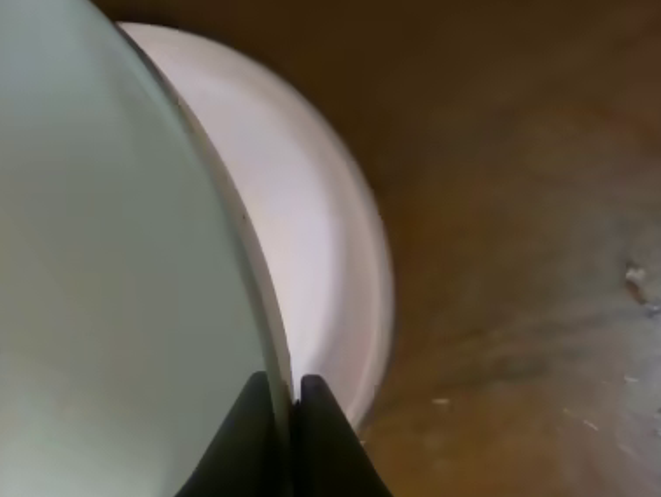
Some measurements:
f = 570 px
1. Is the arm lined up on the pinkish plate @ (326, 266), give or take 3.1 centimetres?
[1] Yes [2] No
2
2. What is the forward (approach-axis) distance from the jaw tips to the pinkish plate @ (326, 266)?
[1] 20 centimetres [2] 67 centimetres [3] 11 centimetres [4] 36 centimetres
3
